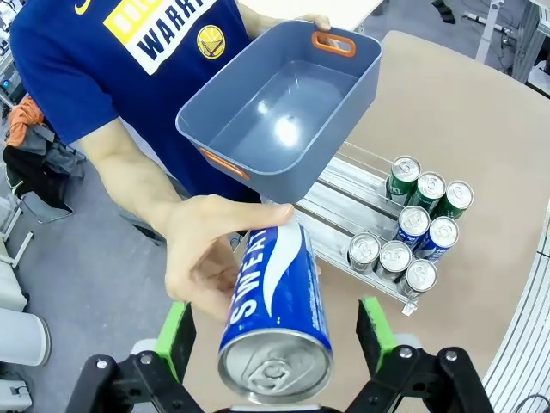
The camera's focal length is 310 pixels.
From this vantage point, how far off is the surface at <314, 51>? 477 millimeters
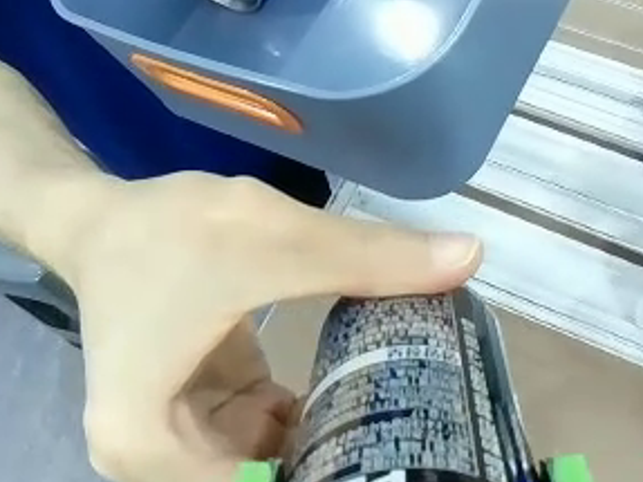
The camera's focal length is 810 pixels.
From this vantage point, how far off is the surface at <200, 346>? 203 millimeters
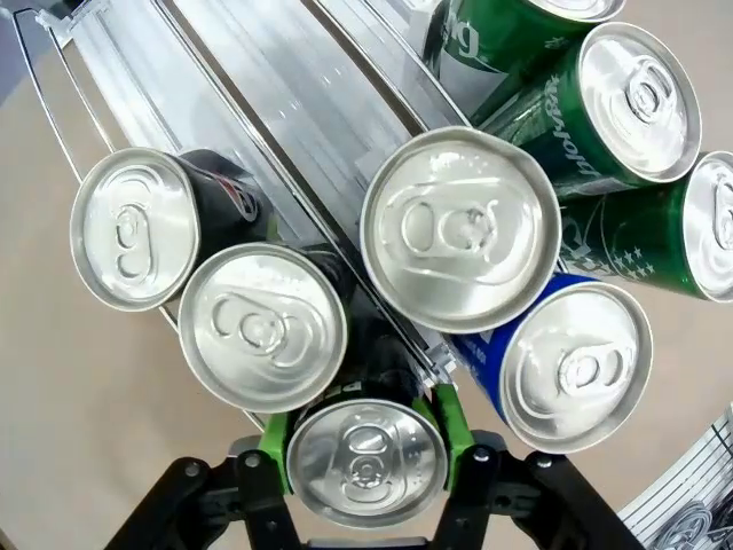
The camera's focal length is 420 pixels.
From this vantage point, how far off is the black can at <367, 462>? 115 millimeters
